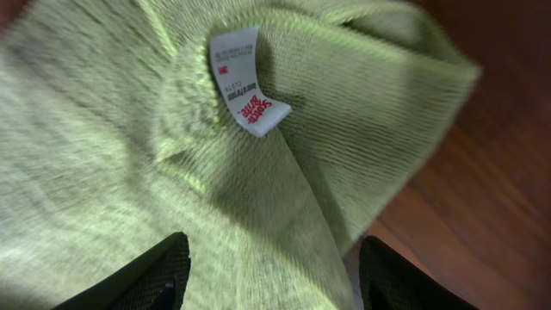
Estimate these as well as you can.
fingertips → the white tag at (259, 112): 6 centimetres
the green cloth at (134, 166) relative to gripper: left by 6 centimetres, then up by 1 centimetre, then forward by 4 centimetres
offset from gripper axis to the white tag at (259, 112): left by 1 centimetre, then up by 4 centimetres
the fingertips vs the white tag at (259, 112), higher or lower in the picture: lower
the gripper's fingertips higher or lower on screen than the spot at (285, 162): lower
